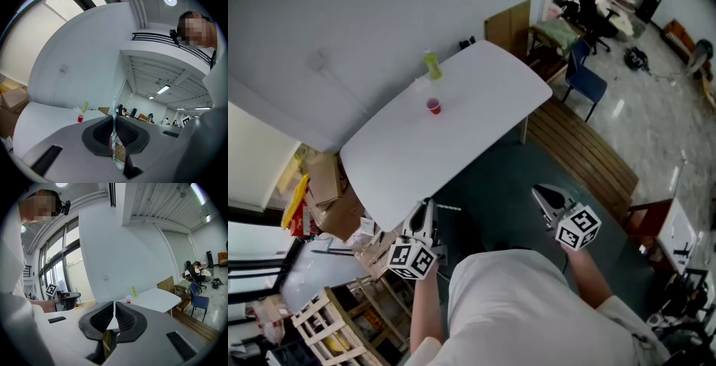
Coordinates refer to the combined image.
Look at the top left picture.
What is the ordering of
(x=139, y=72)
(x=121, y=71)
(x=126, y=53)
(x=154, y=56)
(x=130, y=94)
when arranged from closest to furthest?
(x=154, y=56), (x=126, y=53), (x=121, y=71), (x=139, y=72), (x=130, y=94)

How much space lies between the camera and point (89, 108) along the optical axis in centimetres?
108.7

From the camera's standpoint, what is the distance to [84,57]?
0.652 metres

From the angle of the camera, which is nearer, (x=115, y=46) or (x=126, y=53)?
(x=115, y=46)

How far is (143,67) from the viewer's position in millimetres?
1810

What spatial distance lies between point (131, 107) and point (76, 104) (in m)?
5.734

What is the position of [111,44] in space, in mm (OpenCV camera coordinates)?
(-52, -991, 937)

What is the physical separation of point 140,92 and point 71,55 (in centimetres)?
560.7

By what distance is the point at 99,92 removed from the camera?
1.214 m

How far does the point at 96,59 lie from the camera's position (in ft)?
2.730

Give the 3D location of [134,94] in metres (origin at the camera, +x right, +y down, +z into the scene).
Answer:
(2.303, 0.423, 5.757)

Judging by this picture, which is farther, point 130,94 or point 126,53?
point 130,94

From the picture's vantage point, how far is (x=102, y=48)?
83.0 centimetres

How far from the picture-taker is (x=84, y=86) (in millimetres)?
834

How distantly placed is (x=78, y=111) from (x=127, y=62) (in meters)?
1.877

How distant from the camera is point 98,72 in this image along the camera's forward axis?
97.3cm

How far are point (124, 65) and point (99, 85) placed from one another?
1210 millimetres
